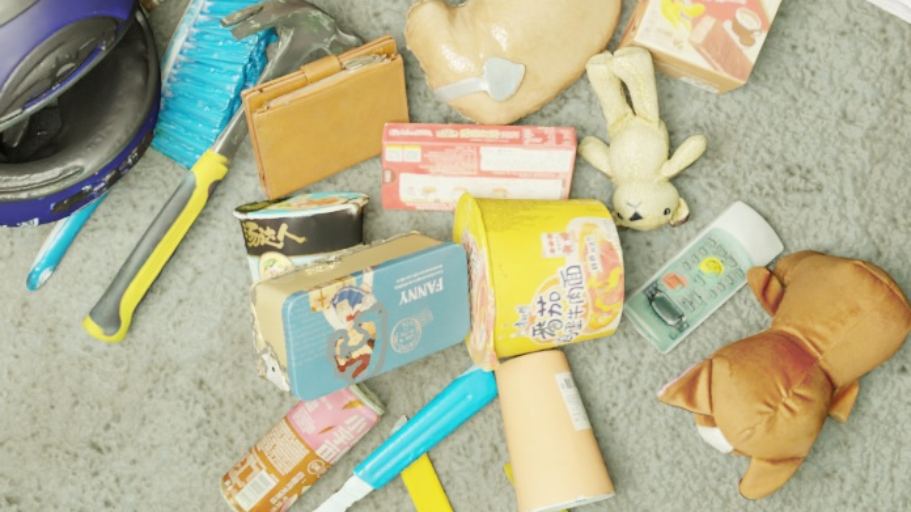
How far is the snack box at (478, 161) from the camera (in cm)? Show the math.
Edges: (381, 166), (574, 166)
Real size ≈ 15.6 cm
Apparent size = 574 − 381 = 193 px
Focal length ≈ 1200 px
Distance = focal length × real size ÷ apparent size = 1200 × 15.6 ÷ 193 = 97.0 cm
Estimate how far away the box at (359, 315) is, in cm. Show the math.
Edges: (256, 350), (468, 274)
Real size ≈ 17.2 cm
Apparent size = √((468 − 256)² + (350 − 274)²) = 225 px
Distance = focal length × real size ÷ apparent size = 1200 × 17.2 ÷ 225 = 91.7 cm
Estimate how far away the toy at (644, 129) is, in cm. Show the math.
Edges: (594, 56), (683, 222)
Real size ≈ 14.9 cm
Apparent size = √((683 − 594)² + (222 − 56)²) = 188 px
Distance = focal length × real size ÷ apparent size = 1200 × 14.9 ÷ 188 = 95.1 cm
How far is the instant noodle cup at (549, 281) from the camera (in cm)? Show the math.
Edges: (493, 198), (493, 369)
Real size ≈ 13.5 cm
Apparent size = 369 − 198 = 171 px
Distance = focal length × real size ÷ apparent size = 1200 × 13.5 ÷ 171 = 94.7 cm
